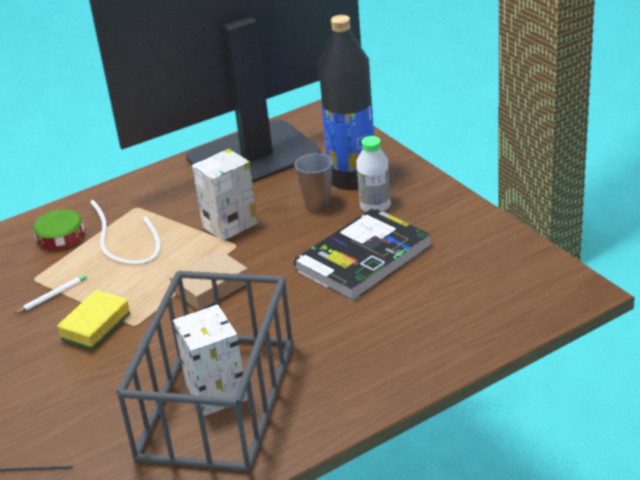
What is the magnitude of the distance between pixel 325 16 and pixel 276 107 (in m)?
1.907

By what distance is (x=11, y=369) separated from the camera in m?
1.761

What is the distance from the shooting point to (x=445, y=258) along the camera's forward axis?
1.899 metres

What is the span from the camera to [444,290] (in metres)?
1.831

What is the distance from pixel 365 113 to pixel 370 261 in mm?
290

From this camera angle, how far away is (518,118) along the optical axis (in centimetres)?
295.8

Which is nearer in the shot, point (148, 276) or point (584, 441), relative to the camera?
point (148, 276)

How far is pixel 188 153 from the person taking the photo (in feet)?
7.300

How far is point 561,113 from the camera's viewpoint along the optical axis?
2.839 m

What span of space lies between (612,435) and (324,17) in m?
1.182

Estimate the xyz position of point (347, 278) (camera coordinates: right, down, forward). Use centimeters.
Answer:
(4.3, 6.1, 183.9)

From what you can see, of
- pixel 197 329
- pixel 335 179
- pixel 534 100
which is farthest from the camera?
pixel 534 100

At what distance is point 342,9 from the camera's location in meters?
2.159

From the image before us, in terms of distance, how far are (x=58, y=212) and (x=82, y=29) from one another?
9.310 feet

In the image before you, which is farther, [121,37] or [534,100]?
[534,100]

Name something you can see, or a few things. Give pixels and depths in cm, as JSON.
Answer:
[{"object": "bottle", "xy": [373, 176], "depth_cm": 198.3}, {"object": "can", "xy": [59, 230], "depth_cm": 199.8}]

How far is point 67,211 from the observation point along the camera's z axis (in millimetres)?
2046

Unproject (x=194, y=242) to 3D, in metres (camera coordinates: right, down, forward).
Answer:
(-0.214, 0.004, 1.991)
